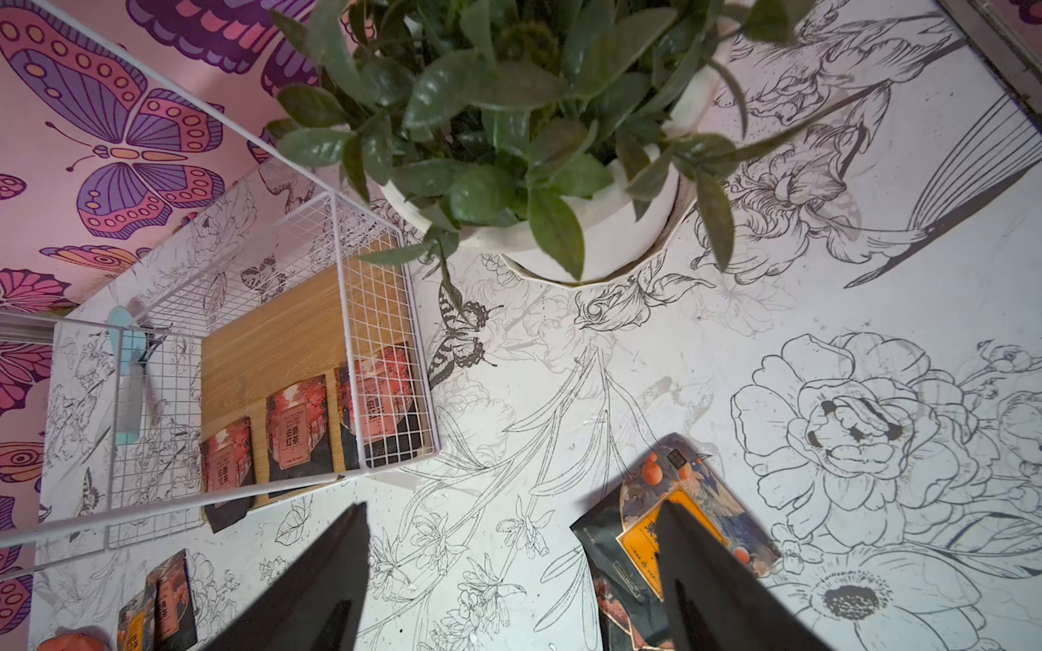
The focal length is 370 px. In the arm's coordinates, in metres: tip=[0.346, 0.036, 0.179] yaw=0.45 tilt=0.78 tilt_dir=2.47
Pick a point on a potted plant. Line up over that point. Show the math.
Potted plant: pixel (515, 116)
Spot straight below the gripper: (612, 456)
Offset right in the picture ~ 0.007 m (measured in the arm's xy plane; from this camera angle, the point appears left of the landing spot)
Offset up in the picture ~ 0.101 m
Picture right, in the arm's axes = (cos(yaw), sin(yaw)) = (cos(0.45), sin(0.45)) = (0.900, 0.435)
Picture up, in the arm's axes = (-sin(yaw), cos(yaw)) = (-0.435, 0.900)
Move = offset right * picture right + offset up * picture up = 0.007 * (0.900, 0.435) + 0.101 * (-0.435, 0.900) = (-0.038, 0.094) m
Target = tip + move = (0.346, 0.036) + (-0.038, 0.094) = (0.308, 0.130) m
Length of the move = sqrt((-0.038)**2 + 0.094**2) = 0.101 m
Lined up to begin with (within 0.02 m)? 0.101 >= 0.02, so no
